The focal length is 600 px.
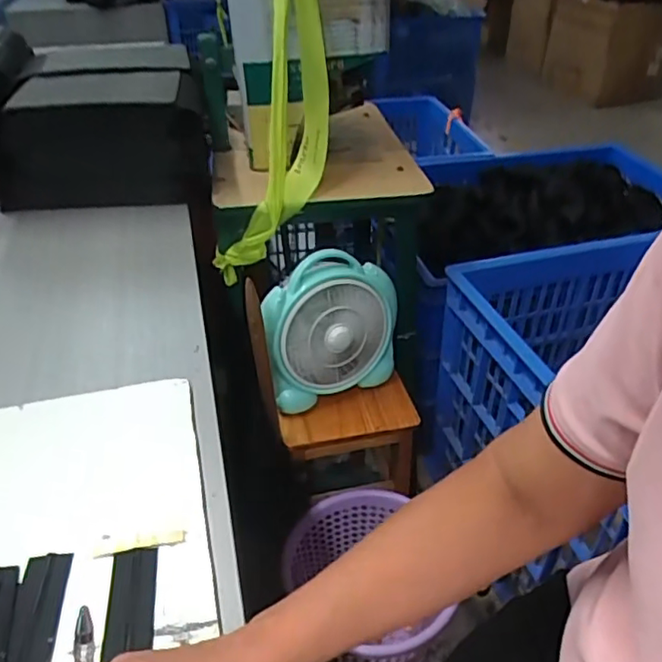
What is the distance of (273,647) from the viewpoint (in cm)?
33.0

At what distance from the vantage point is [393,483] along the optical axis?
1.060 meters

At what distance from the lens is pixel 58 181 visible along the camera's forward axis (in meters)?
0.857

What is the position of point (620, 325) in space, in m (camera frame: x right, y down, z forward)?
(0.150, -0.003, 0.311)

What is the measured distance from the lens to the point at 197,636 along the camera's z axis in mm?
385

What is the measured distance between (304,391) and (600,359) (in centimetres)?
66.2

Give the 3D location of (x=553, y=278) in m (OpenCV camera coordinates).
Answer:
(0.411, -0.096, 1.106)

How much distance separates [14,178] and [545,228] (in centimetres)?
126.1

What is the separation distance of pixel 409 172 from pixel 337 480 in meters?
0.755

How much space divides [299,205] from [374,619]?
64.5 cm

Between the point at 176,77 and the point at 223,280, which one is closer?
the point at 176,77

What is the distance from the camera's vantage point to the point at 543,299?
113.5cm

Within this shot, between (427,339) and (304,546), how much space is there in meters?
0.476

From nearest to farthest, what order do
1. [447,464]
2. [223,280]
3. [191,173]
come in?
[191,173] → [223,280] → [447,464]

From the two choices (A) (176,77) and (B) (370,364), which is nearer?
(A) (176,77)

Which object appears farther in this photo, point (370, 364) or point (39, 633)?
point (370, 364)

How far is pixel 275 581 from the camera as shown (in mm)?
1086

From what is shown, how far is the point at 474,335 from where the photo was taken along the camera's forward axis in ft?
3.224

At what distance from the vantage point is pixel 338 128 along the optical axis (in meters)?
1.067

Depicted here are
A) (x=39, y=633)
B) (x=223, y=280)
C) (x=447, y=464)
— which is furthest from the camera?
(x=447, y=464)

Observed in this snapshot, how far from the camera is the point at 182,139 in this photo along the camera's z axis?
2.756 ft

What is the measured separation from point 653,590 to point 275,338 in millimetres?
670

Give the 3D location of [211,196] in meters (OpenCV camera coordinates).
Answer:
(-0.177, -0.200, 0.890)
